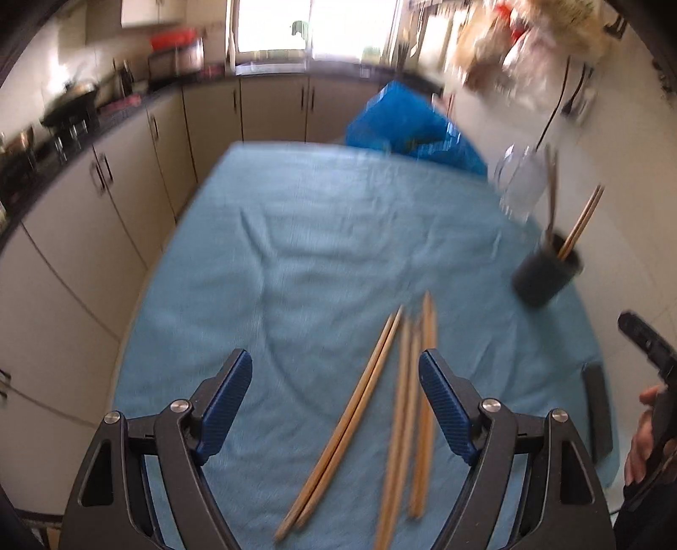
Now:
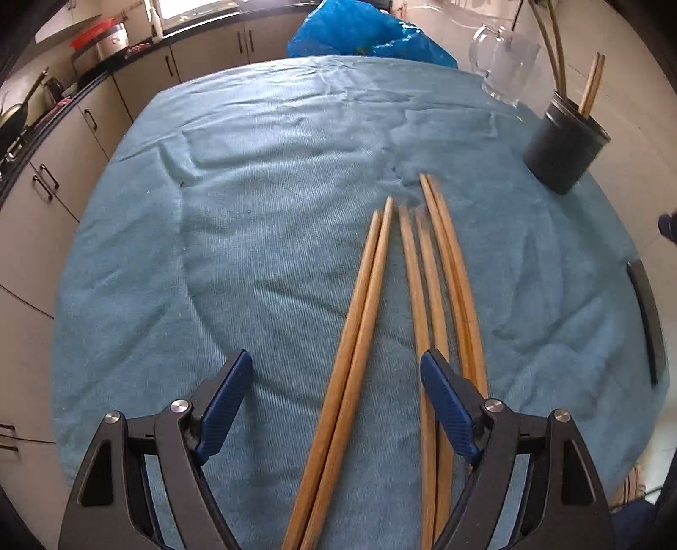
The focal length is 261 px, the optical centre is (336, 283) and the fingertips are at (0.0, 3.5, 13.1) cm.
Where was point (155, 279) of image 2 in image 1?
[238, 325]
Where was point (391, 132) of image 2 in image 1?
[413, 252]
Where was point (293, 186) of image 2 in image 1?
[341, 285]
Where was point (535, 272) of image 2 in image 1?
[488, 369]
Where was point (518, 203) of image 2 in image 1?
[490, 320]
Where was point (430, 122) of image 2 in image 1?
[444, 245]
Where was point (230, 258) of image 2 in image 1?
[296, 327]
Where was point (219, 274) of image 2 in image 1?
[288, 335]
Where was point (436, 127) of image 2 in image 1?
[447, 250]
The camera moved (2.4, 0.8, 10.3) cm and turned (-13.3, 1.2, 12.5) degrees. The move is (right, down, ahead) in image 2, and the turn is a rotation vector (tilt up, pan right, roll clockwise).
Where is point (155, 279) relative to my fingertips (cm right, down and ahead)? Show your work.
In image 1: (238, 325)
Lens distortion: too large to triangulate
Estimated depth ~ 13.9 cm
Right of the camera ~ -11.7 cm
Down from the camera ~ -0.2 cm
From the fingertips = (right, down, depth) - fingertips = (-11.7, -0.2, 13.9) - (0.0, 3.5, 13.1) = (-11.7, -3.7, 0.8) cm
Is that point where the fingertips would close? no
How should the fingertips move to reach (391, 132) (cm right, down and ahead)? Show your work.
In image 1: (413, 252)
Lens distortion: too large to triangulate
Estimated depth ~ 21.3 cm
Right of the camera ~ 5.2 cm
Down from the camera ~ -14.3 cm
From the fingertips = (right, down, depth) - fingertips = (5.2, -14.3, 21.3) - (0.0, 3.5, 13.1) = (5.2, -17.8, 8.2) cm
Is that point where the fingertips would close? no
